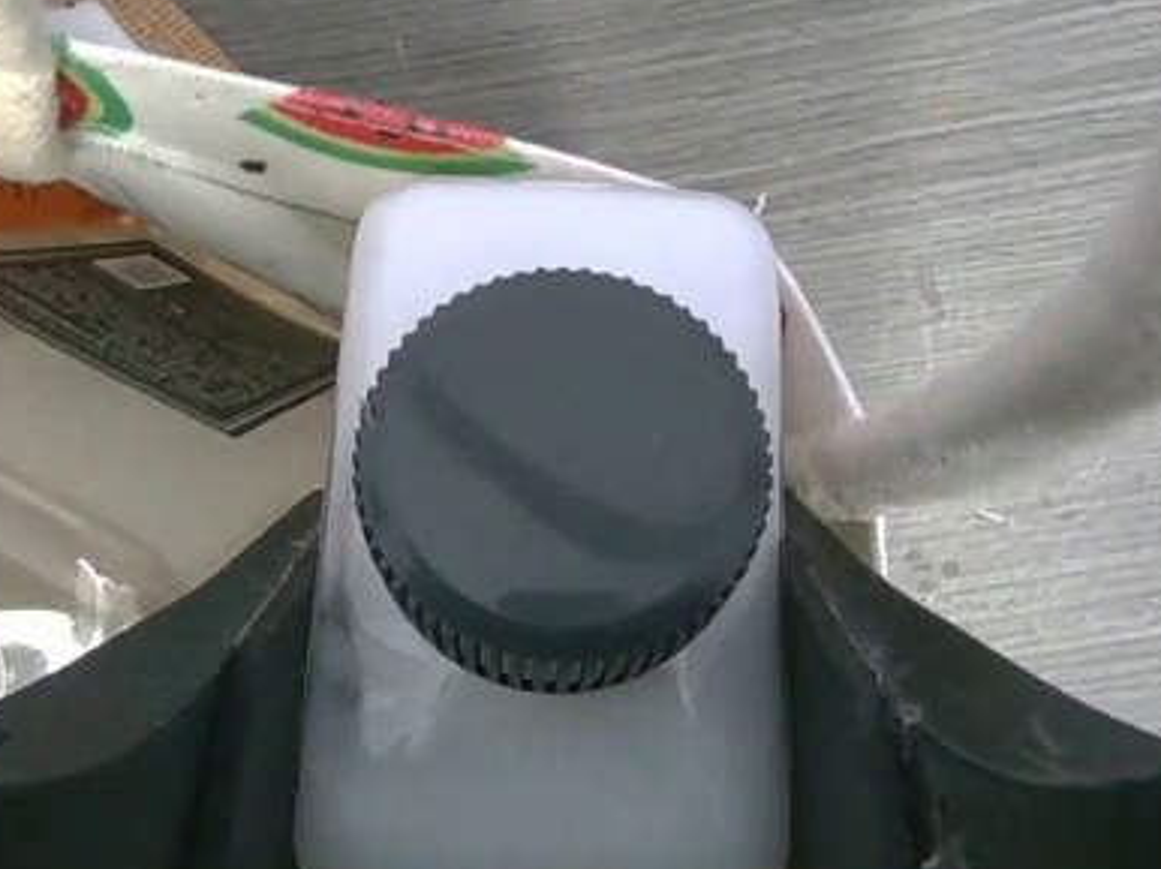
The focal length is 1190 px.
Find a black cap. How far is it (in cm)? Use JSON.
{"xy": [563, 464], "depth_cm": 10.5}
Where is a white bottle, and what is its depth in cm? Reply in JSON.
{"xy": [551, 729], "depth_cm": 10.9}
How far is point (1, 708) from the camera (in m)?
0.080
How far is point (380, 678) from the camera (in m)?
0.109
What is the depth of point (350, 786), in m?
0.107
